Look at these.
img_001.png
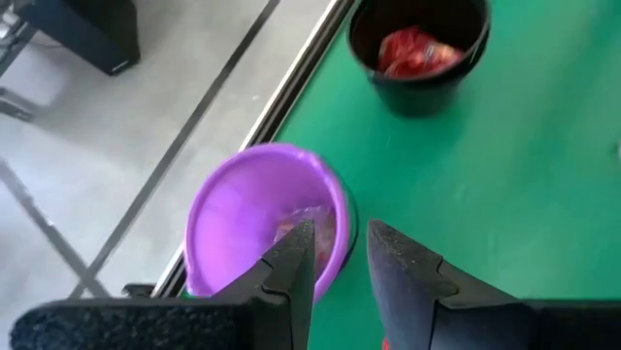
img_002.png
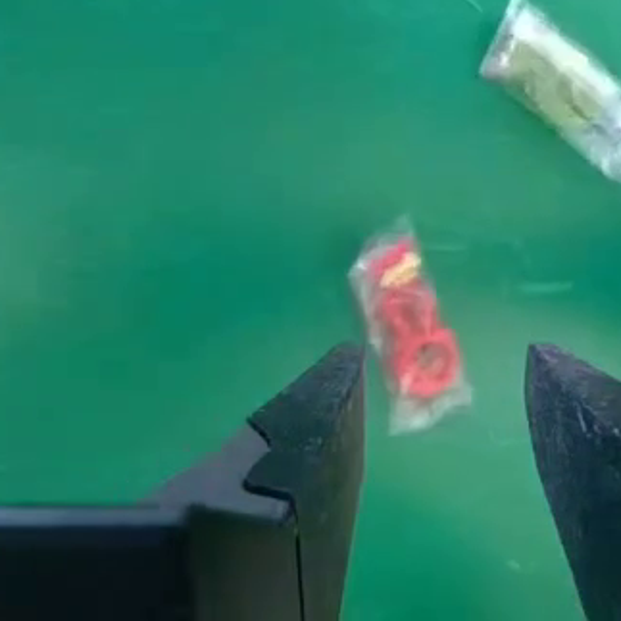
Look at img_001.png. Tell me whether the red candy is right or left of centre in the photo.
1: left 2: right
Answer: 2
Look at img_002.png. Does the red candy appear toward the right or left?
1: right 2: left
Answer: 1
